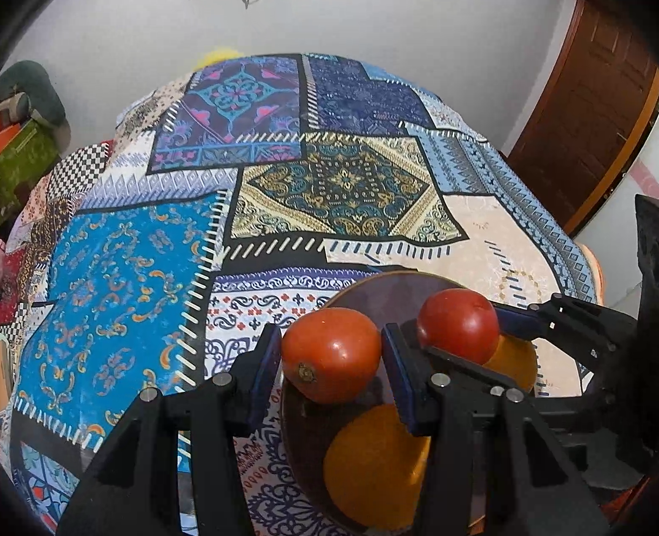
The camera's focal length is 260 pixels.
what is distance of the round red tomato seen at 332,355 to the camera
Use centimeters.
10.0
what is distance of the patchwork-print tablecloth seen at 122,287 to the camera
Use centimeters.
15.9
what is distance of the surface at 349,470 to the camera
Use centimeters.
8.0
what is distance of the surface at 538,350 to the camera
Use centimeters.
17.7
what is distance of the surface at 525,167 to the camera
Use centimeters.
148.0
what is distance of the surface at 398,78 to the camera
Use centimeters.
41.6
